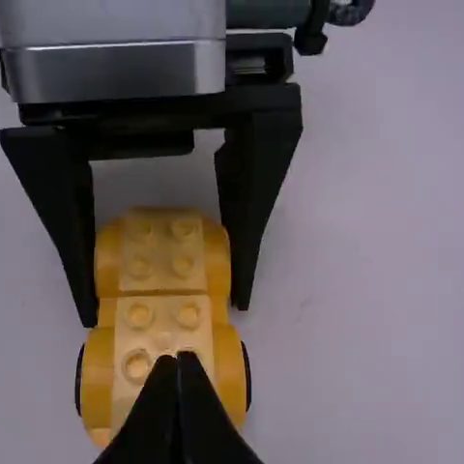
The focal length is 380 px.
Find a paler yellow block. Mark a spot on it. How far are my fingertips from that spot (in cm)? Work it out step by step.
Where the fingertips would meet: pixel (178, 375), depth ≈ 9.5 cm
Paler yellow block: pixel (162, 260), depth ≈ 14.3 cm
Forward = object depth - fingertip depth = 14.3 - 9.5 = 4.8 cm
Right of the fingertips ≈ -0.6 cm
Down from the fingertips ≈ -2.6 cm
Distance = √(forward² + right² + down²) = √(4.8² + (-0.6)² + (-2.6)²) = 5.5 cm
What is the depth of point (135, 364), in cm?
12.2
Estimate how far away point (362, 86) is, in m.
0.262
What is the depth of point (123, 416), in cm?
11.5
